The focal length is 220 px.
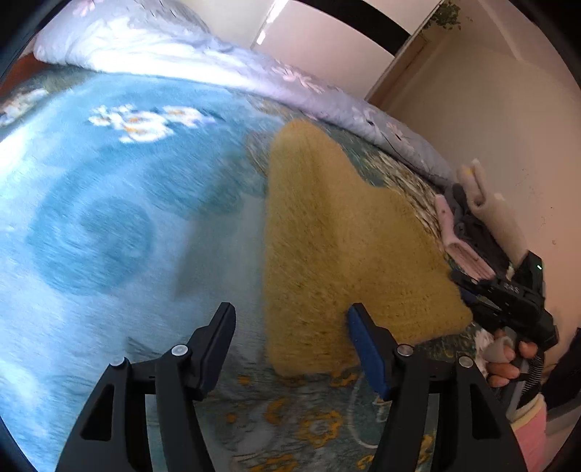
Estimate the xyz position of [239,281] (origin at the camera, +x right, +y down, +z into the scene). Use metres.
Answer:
(-0.041, 0.027, 0.179)

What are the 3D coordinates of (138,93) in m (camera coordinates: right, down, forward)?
(-0.313, -0.323, 0.293)

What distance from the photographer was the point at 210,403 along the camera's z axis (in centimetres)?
11.5

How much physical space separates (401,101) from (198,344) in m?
3.869

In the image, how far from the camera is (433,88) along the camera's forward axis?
1.995 metres

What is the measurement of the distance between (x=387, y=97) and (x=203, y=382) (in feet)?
13.174

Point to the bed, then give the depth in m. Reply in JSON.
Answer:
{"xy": [109, 218], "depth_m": 0.152}

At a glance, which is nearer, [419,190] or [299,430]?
[299,430]

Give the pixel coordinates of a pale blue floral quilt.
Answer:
(174, 47)

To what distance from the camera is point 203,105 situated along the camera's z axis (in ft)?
1.127

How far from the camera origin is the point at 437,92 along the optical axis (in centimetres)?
193.9

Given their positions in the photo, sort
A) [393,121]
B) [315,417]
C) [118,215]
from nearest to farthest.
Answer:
1. [315,417]
2. [118,215]
3. [393,121]

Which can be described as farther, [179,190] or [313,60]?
[313,60]

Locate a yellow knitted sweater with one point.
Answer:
(338, 232)

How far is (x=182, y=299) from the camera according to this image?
15.0cm

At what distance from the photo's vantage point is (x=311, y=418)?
136 millimetres

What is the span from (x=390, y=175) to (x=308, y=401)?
22.04 inches

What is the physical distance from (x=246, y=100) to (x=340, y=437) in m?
0.611

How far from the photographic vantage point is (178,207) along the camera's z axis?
7.63 inches

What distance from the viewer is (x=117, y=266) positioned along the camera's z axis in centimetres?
13.6
